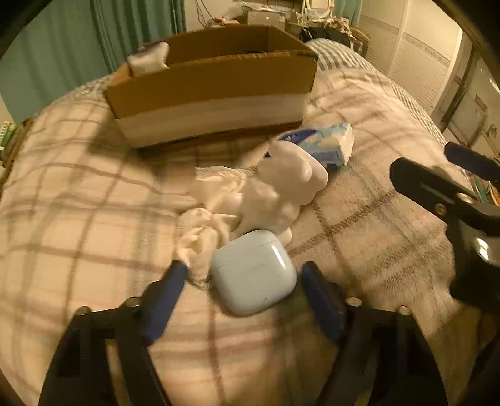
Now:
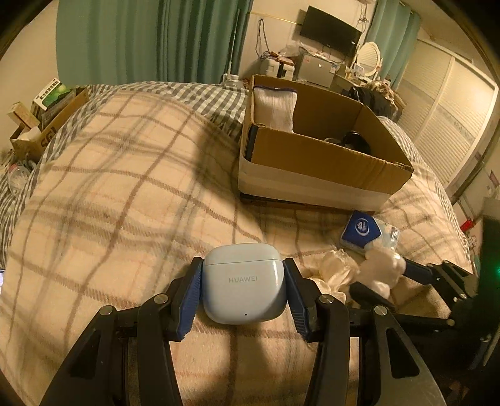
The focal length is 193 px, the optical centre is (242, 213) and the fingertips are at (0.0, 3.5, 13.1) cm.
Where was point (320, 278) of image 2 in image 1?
[200, 207]
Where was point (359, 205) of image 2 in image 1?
[268, 118]
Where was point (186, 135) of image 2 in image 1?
[91, 120]
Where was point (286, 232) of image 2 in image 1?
[184, 171]
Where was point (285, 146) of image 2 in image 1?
[140, 89]
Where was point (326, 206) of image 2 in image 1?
[226, 130]
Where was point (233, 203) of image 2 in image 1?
[122, 158]
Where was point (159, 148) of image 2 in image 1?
[66, 139]
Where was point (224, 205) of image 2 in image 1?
[112, 163]
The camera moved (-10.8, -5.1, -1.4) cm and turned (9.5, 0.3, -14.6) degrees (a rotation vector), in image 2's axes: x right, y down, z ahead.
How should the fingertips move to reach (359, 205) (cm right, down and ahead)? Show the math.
Match in image 1: (268, 118)
Lens distortion: too large to triangulate
Depth by eye: about 21.9 cm
Right of the camera: about 15.4 cm
Down from the camera: about -1.1 cm
From the fingertips = (right, down, depth) - fingertips = (15.4, -1.1, 21.9) - (0.0, 3.5, 13.1) = (15.4, -4.6, 8.8) cm
Is that point where the fingertips would close? no
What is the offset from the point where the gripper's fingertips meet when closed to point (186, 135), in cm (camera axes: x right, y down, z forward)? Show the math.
Match in image 1: (91, 120)
Lens distortion: too large to triangulate
Depth by eye: about 22.1 cm
Right of the camera: about -7.1 cm
Down from the camera: about -9.9 cm
From the fingertips = (right, down, depth) - fingertips = (-7.1, -9.9, 22.1) - (0.0, 3.5, 13.1) = (-7.1, -13.4, 9.0) cm
Is that point where the fingertips would close? no
